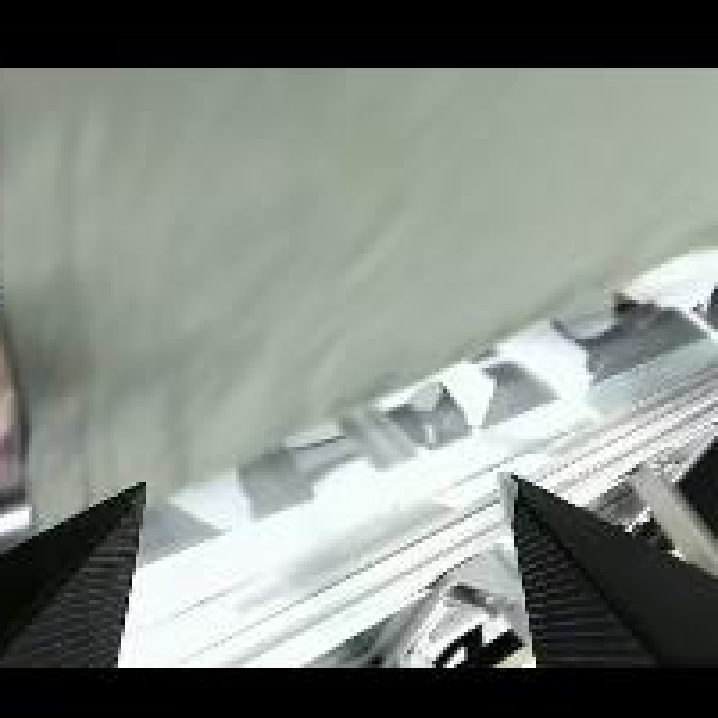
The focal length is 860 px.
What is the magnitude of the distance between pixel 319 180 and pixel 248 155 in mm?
25

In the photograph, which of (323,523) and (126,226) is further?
(323,523)

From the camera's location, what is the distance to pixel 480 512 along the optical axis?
1.495 ft

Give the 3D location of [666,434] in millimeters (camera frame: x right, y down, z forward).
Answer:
(210, 52, 597)

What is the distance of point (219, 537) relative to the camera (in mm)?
290

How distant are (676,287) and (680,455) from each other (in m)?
0.250

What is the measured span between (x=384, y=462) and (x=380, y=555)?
0.085m

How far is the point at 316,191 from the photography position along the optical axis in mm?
206

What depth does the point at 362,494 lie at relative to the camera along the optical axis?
0.344 meters

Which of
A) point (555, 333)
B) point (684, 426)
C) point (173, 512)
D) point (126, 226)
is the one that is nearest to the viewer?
point (126, 226)

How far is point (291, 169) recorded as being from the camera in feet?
0.642

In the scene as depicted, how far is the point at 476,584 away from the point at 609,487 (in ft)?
0.522

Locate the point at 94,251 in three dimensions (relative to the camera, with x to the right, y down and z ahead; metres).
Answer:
(-0.054, -0.022, 0.174)

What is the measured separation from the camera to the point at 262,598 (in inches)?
13.81

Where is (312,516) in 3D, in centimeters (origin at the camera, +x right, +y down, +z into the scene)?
(-1.8, 6.0, 32.6)

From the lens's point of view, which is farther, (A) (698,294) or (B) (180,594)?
(A) (698,294)

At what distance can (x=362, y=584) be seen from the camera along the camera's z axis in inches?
16.08

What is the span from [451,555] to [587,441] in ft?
0.372

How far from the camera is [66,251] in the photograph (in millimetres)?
169

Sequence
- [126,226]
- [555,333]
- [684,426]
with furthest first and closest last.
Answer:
1. [684,426]
2. [555,333]
3. [126,226]

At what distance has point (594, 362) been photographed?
431 mm

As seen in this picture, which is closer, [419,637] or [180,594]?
[180,594]

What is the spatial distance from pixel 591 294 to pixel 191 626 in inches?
8.22
